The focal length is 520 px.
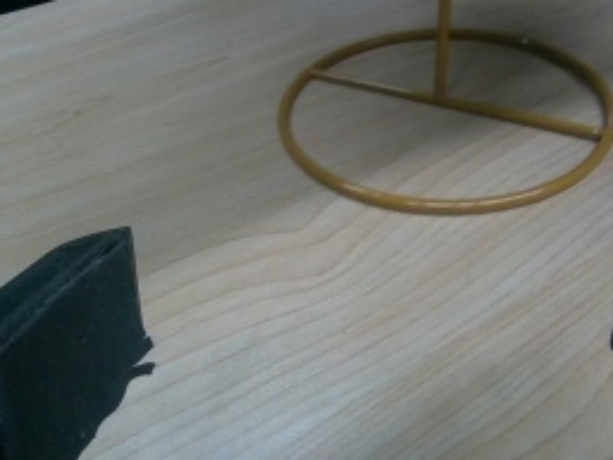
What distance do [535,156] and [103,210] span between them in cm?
18.9

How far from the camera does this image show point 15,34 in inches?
15.45

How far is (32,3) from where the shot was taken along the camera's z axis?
1.437 metres

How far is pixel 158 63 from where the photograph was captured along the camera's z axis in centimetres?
33.0

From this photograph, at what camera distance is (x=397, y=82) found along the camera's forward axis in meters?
0.279

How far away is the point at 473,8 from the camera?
0.338 meters

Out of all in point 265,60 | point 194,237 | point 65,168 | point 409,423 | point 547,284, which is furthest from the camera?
point 265,60

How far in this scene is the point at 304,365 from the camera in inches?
6.36

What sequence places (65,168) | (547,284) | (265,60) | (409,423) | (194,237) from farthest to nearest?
(265,60)
(65,168)
(194,237)
(547,284)
(409,423)

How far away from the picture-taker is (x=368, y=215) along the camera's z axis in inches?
8.15

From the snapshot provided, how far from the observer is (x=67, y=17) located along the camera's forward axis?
40.6 centimetres

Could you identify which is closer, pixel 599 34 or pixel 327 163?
pixel 327 163

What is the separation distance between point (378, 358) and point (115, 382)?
0.303 feet

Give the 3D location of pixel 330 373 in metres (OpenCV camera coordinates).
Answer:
(0.007, 0.044, 0.159)

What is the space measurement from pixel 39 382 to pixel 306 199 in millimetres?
158

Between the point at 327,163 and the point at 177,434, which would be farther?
the point at 327,163

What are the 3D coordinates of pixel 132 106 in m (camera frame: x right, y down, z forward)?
(-0.097, -0.069, 0.295)

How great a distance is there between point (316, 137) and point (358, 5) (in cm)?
16.1

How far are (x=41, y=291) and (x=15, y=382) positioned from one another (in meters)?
0.013

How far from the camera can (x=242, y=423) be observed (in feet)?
0.494

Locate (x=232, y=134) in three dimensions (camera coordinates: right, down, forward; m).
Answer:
(-0.037, -0.048, 0.262)

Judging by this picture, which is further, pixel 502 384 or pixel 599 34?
pixel 599 34

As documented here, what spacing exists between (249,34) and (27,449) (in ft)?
1.056
